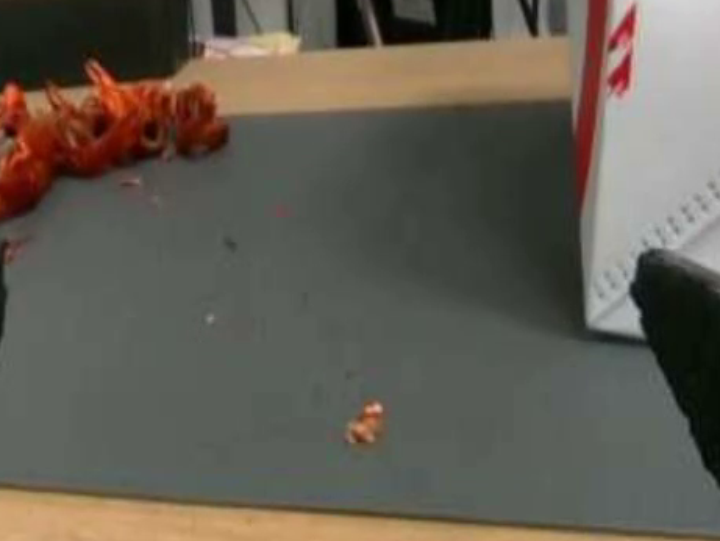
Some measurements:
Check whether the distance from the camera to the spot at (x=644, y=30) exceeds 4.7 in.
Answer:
Yep.
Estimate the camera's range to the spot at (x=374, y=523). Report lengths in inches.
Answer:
Roughly 8.2 in.
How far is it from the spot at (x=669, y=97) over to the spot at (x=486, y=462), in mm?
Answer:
Approximately 106 mm.
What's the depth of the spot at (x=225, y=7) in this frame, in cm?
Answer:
Around 146.6 cm.
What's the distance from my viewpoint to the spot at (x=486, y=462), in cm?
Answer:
I'd estimate 22.8 cm.
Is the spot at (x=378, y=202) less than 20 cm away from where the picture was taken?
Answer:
Nope.
